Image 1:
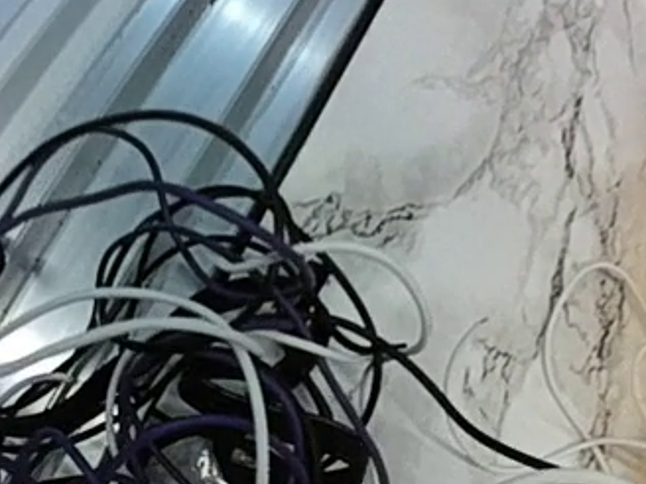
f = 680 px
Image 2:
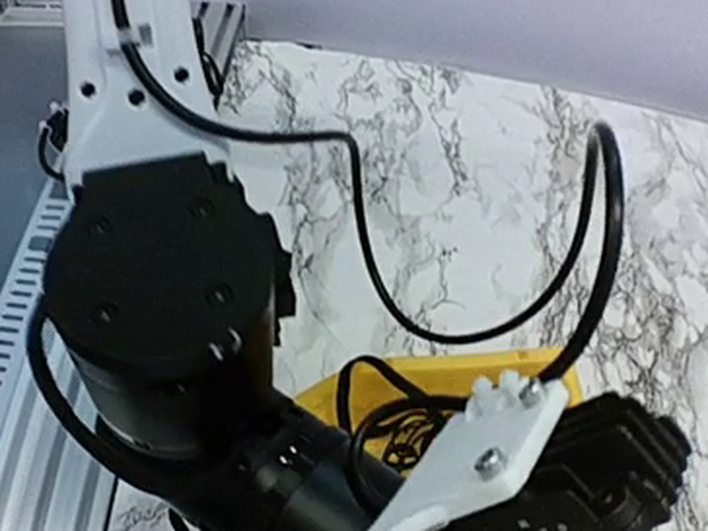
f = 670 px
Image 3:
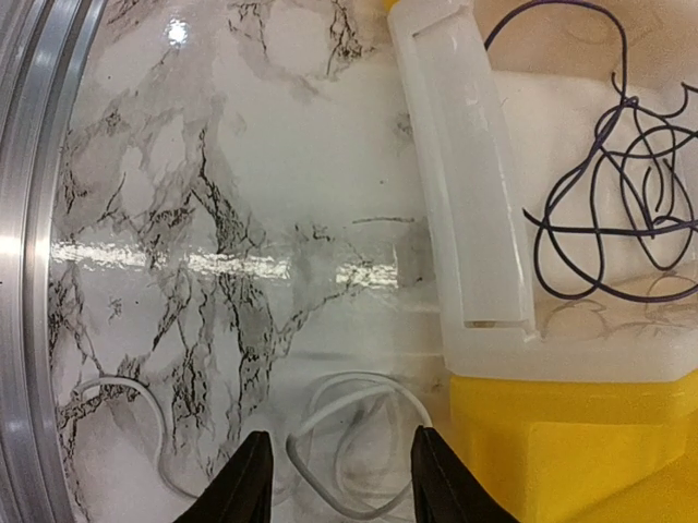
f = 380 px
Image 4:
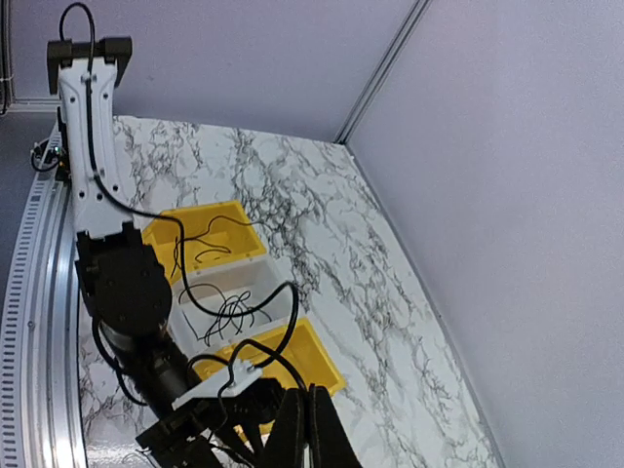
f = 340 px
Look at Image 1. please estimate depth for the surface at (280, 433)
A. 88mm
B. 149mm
B
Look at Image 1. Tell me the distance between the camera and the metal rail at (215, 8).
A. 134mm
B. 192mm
B
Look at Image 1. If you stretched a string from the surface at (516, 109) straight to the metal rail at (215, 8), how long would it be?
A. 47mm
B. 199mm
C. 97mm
C
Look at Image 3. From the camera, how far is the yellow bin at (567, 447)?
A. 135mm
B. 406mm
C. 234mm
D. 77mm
A
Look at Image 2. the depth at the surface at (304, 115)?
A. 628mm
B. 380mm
A
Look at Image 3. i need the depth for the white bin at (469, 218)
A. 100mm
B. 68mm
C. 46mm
A
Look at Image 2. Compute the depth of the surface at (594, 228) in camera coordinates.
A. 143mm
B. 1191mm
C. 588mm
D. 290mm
C
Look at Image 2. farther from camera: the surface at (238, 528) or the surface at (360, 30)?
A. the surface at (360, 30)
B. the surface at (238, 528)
A
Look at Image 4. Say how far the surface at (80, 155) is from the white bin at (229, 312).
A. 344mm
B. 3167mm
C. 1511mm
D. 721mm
A
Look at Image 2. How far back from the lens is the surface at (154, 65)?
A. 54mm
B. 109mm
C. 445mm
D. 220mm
D
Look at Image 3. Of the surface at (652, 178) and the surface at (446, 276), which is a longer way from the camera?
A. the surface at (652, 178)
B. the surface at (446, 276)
A
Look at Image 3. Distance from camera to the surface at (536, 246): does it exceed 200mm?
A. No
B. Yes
A
